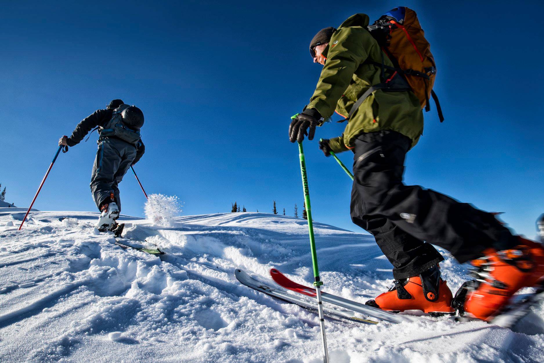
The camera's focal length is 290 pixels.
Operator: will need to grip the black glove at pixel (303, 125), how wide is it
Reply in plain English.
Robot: I'd estimate 11 cm.
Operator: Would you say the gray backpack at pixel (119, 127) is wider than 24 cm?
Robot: yes
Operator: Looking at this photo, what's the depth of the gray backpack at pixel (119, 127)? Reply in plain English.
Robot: Roughly 292 cm from the viewpoint.
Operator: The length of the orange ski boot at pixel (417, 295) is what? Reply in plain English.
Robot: around 36 cm
